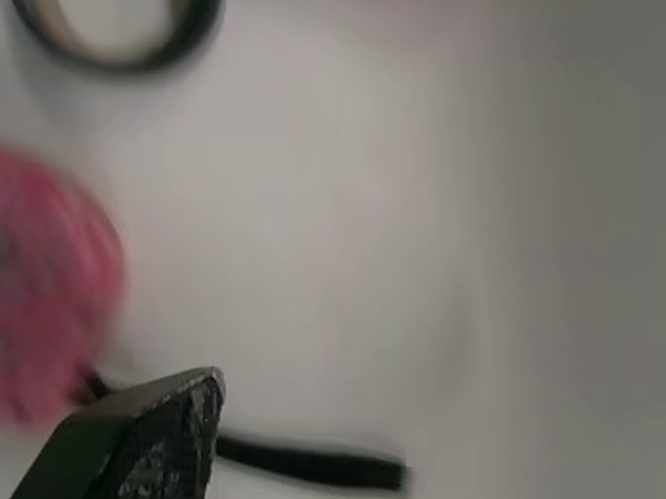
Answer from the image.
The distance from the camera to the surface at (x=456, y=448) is 152 millimeters.
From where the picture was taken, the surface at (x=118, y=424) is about 74 millimeters away.
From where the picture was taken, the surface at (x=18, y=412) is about 157 millimeters away.
